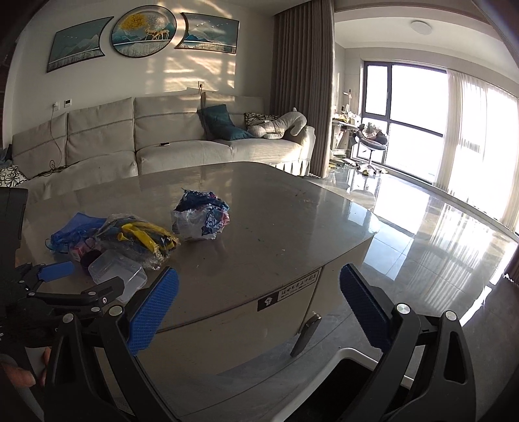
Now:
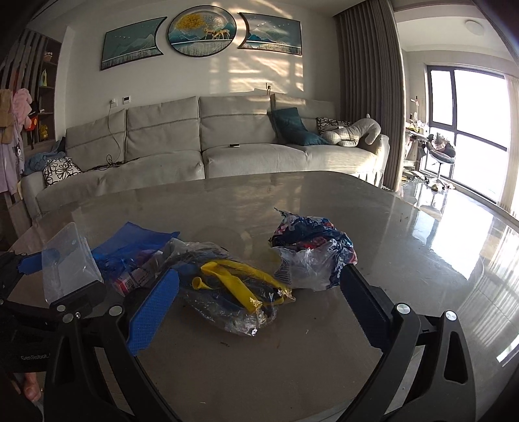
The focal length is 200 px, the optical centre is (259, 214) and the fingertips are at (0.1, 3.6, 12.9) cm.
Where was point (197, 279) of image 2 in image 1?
[120, 234]
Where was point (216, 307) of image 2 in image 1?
[132, 251]
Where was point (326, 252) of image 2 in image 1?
[202, 212]
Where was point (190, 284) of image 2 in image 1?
[116, 238]
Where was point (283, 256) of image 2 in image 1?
[175, 215]
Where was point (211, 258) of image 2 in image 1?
[128, 221]
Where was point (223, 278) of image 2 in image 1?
[135, 232]
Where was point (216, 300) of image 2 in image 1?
[132, 247]
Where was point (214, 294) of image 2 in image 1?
[130, 242]
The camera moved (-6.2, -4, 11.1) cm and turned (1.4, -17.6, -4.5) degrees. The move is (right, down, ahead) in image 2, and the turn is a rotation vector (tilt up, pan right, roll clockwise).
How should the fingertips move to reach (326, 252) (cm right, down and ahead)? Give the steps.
In image 1: (202, 212)
Lens distortion: too large to triangulate
Depth ~ 19.6 cm
Right of the camera ~ 6.9 cm
Down from the camera ~ 4.0 cm
From the fingertips = (right, down, depth) - fingertips = (6.9, 4.0, 19.6) - (0.1, 3.6, 12.9) = (6.8, 0.4, 6.7) cm
Between the fingers? no
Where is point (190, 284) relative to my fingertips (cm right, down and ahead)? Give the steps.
In image 1: (116, 238)
Lens distortion: too large to triangulate
Depth ~ 17.7 cm
Right of the camera ~ -6.7 cm
Down from the camera ~ 6.8 cm
From the fingertips = (right, down, depth) - fingertips = (-6.7, 6.8, 17.7) - (0.1, 3.6, 12.9) = (-6.8, 3.2, 4.8) cm
Between the fingers? no
